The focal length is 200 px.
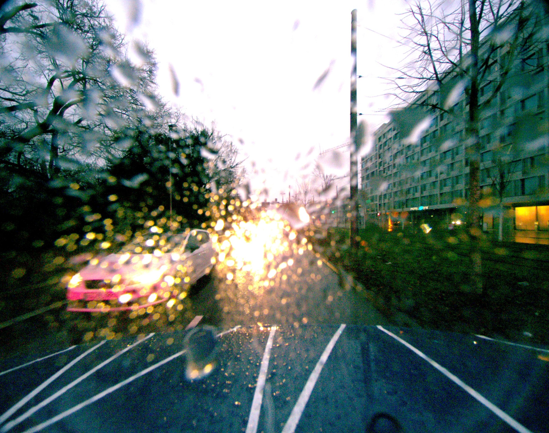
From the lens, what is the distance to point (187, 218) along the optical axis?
62.1ft

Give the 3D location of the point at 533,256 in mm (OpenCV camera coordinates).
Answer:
(10448, 1633, 8168)

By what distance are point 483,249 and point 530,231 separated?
105ft

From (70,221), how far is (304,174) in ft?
64.7

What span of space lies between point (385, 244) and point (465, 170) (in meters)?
39.8

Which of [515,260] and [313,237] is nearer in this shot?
[515,260]

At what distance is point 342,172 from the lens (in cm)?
1312

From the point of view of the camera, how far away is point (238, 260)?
29.2 ft

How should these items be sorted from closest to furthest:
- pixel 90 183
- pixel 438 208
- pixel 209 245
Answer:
pixel 209 245 < pixel 90 183 < pixel 438 208

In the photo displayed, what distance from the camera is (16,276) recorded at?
5.65 m

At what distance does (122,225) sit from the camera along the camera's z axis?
12017mm

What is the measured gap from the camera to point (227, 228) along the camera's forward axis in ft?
99.1

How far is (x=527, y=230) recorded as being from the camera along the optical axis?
28965 millimetres

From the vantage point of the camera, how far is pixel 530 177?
28312 mm

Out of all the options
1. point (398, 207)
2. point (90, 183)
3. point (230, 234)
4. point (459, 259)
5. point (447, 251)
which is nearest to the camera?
point (459, 259)

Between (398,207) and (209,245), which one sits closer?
(209,245)

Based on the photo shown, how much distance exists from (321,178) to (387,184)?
61.5 m

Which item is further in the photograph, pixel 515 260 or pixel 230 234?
pixel 230 234

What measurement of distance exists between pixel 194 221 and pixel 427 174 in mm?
52369

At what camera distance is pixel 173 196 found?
1677 centimetres

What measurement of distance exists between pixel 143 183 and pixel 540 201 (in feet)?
159

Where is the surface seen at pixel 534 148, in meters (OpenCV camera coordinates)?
(35.20, -9.17, 27.92)

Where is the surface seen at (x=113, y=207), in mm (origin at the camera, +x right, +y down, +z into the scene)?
(-8846, -476, 11187)
